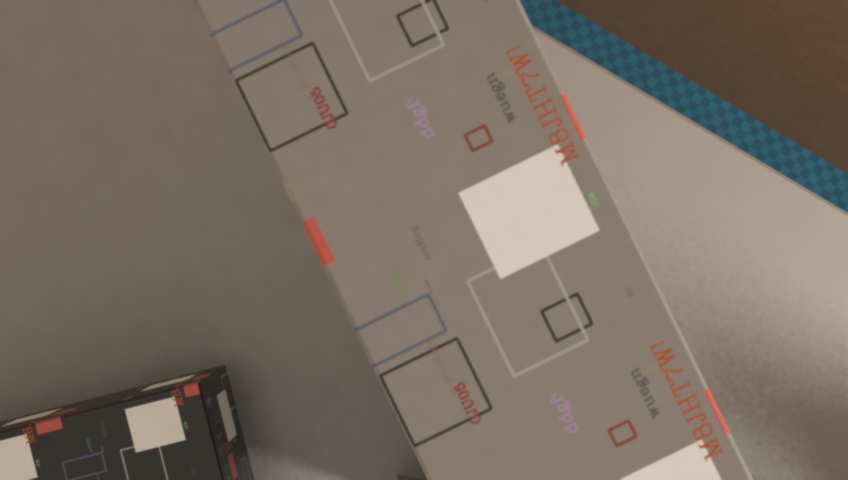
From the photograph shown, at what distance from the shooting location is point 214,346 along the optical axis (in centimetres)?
48.4

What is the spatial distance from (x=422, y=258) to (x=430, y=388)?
23mm

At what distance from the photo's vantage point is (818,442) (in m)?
0.485

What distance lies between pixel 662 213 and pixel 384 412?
0.165 m

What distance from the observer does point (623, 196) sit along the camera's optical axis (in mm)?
484

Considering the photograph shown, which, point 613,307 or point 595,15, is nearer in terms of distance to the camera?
point 613,307

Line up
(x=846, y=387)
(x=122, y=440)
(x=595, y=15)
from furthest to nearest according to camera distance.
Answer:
(x=595, y=15) > (x=846, y=387) > (x=122, y=440)

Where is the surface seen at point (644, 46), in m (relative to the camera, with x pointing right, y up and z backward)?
(0.303, 0.266, -1.379)

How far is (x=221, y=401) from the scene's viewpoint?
0.457 meters

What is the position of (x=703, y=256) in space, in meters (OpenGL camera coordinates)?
(0.135, -0.008, -0.484)

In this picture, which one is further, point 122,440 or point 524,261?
point 122,440

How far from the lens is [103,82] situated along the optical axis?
0.484 metres

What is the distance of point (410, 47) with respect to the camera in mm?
180

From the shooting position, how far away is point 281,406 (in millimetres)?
485

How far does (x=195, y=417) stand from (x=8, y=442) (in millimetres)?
80

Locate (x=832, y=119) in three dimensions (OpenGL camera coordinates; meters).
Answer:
(0.501, 0.148, -1.231)

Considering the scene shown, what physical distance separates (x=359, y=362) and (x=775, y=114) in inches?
39.94

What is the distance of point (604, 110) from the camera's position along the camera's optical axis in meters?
0.484

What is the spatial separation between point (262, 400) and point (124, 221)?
109 mm

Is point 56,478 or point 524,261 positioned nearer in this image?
point 524,261

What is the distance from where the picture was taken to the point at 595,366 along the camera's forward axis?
0.180 m

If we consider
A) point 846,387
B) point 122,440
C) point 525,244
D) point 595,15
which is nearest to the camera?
point 525,244

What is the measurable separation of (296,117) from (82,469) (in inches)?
11.81
